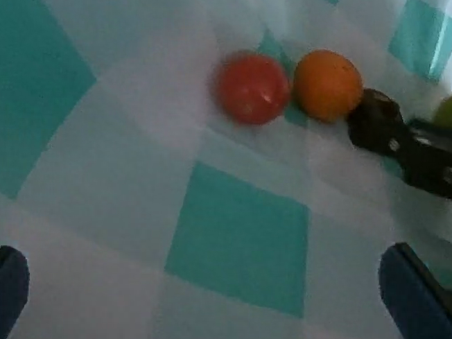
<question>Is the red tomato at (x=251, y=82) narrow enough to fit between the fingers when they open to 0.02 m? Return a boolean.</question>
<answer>false</answer>
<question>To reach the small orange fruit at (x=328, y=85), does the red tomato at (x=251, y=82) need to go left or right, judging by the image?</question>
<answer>right</answer>
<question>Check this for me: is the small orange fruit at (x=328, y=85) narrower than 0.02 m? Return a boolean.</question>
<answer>false</answer>
